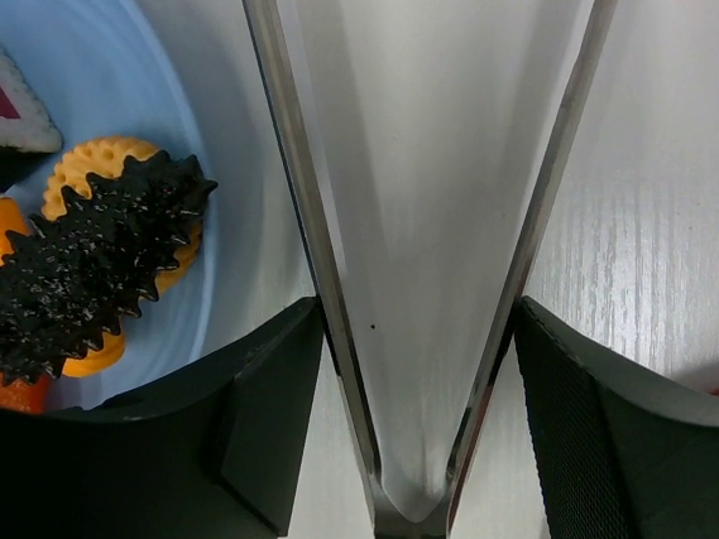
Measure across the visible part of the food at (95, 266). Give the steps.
Actual size ≈ 2.9 cm
Edges: (54, 219), (138, 315)
Size in the image = √((138 − 54)² + (315 − 219)²) = 128 px
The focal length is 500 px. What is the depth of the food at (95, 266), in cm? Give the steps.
Distance from the camera = focal length × actual size / size in the image = 500 × 2.9 / 128 = 11.3 cm
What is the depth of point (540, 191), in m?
0.15
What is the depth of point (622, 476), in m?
0.07
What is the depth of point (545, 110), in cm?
14.4
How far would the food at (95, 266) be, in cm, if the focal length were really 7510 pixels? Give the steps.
Distance from the camera = focal length × actual size / size in the image = 7510 × 2.9 / 128 = 170.1 cm
